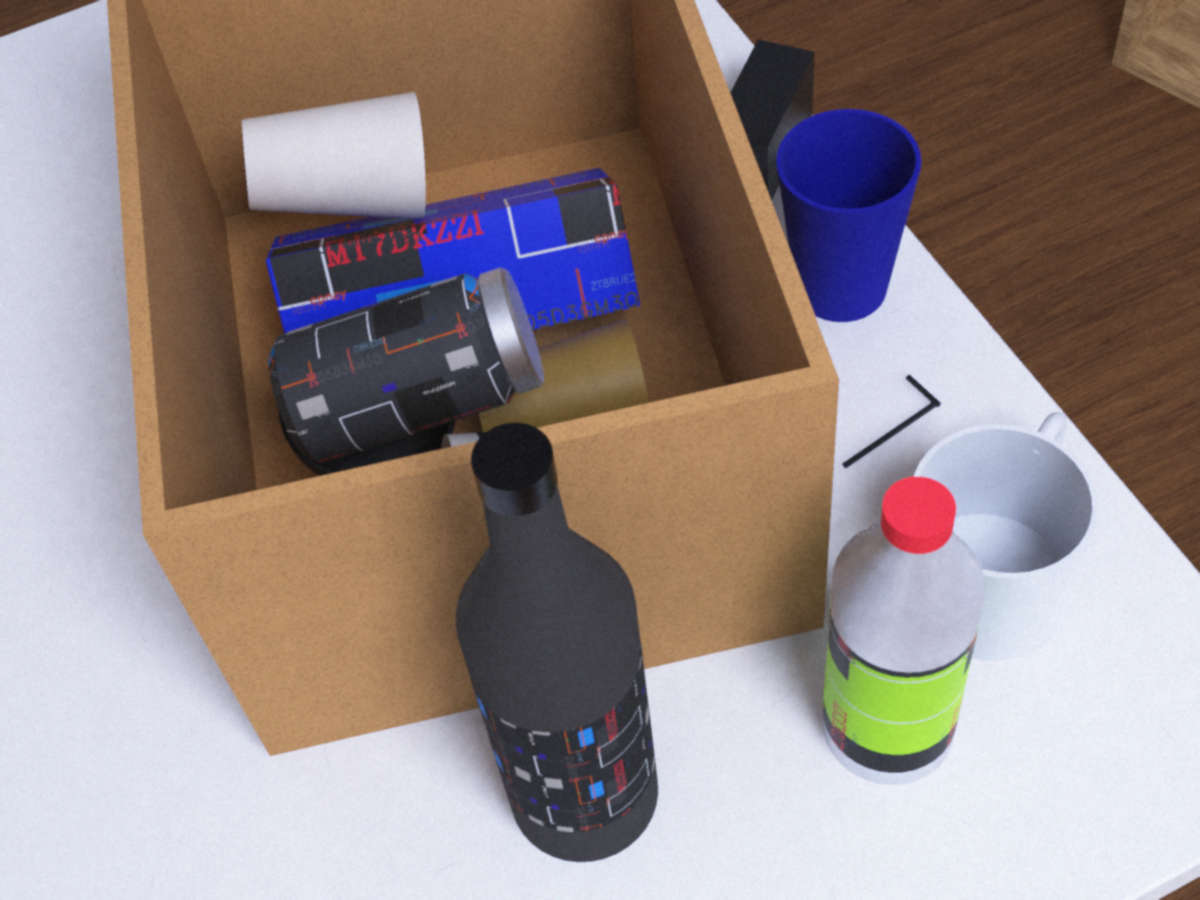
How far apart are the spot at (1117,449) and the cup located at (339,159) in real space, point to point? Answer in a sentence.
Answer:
It's about 130 centimeters.
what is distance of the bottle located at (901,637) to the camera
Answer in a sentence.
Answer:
Its depth is about 72 centimeters.
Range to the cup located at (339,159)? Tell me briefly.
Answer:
Depth: 91 centimeters.
